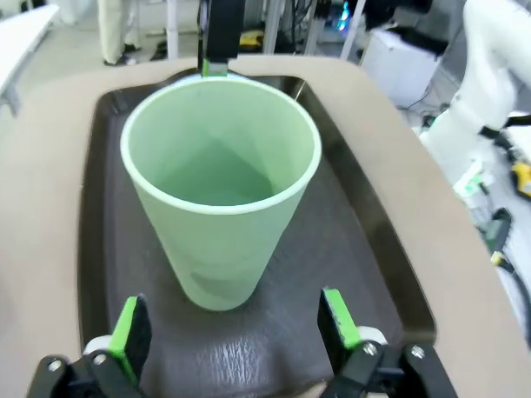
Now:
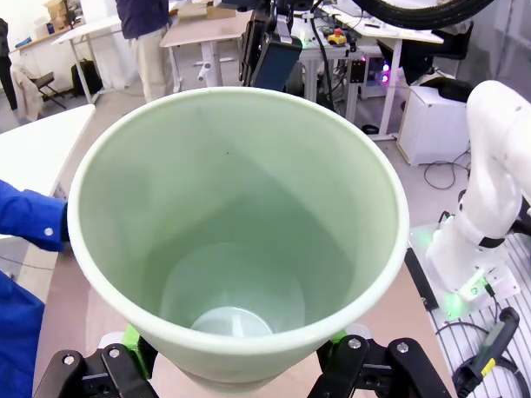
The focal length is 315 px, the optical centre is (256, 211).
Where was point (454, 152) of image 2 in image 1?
[410, 98]
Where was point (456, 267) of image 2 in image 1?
[452, 159]
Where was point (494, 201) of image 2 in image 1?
[494, 88]
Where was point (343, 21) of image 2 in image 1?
out of view
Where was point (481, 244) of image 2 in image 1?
[479, 133]
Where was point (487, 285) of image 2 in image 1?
[481, 183]
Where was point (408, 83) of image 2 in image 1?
[368, 30]
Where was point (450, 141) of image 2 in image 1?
[408, 86]
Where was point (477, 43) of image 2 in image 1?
[438, 5]
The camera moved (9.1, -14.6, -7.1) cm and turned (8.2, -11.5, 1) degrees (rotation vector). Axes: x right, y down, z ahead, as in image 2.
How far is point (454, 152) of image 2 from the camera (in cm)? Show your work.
In image 1: (410, 98)
Lens distortion: too large to triangulate
Depth by eye ~ 190.1 cm
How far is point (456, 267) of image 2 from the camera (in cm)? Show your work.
In image 1: (452, 159)
Lens distortion: too large to triangulate
Depth by eye ~ 52.5 cm
